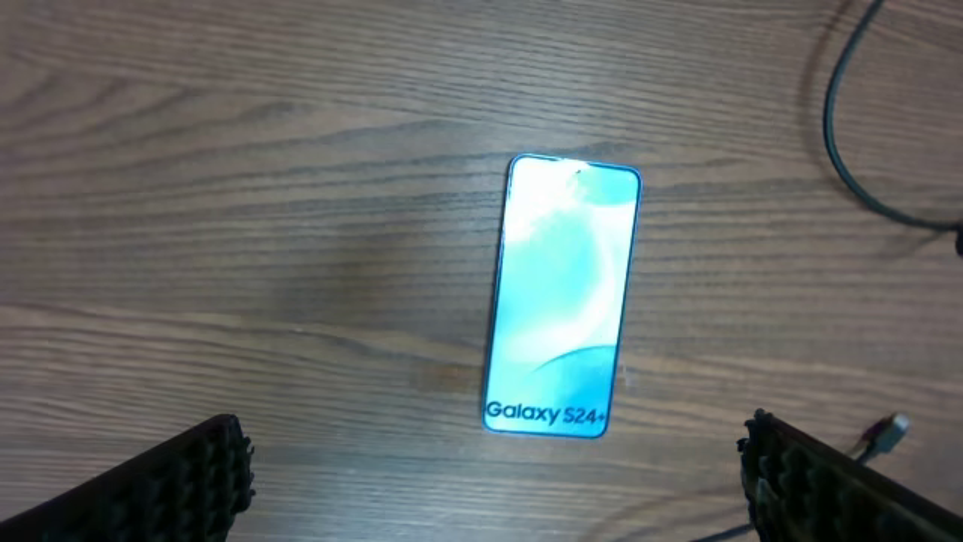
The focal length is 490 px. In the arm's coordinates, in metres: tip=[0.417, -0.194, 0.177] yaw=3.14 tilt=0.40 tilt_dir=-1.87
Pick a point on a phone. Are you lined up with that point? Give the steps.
Phone: at (574, 197)
Spot straight below the gripper: (439, 306)
Error right in the picture ≈ 0.074 m
Error up in the picture ≈ 0.063 m
Picture right, in the arm's axes = (cos(yaw), sin(yaw)) = (cos(3.14), sin(3.14)) = (-1.000, 0.002)
Picture up, in the arm's axes = (-sin(yaw), cos(yaw)) = (-0.002, -1.000)
Move = error right × picture right + error up × picture up = 0.074 × (-1.000, 0.002) + 0.063 × (-0.002, -1.000) = (-0.074, -0.063) m
Goal = tip + move = (0.417, -0.194) + (-0.074, -0.063) = (0.343, -0.257) m
Distance to move = √((-0.074)² + (-0.063)²) = 0.097 m
Lined up (within 0.02 m)? 0.097 ≥ 0.02, so no
